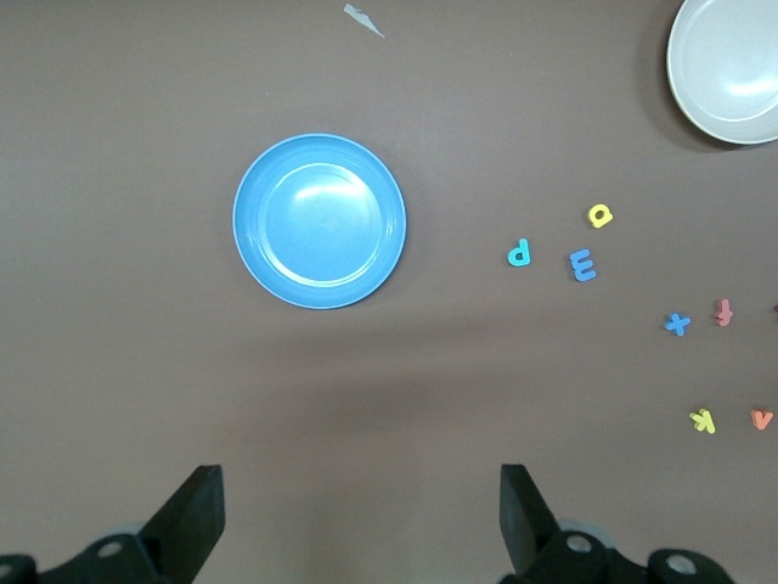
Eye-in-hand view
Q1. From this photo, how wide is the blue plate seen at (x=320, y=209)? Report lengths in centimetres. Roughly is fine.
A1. 20 cm

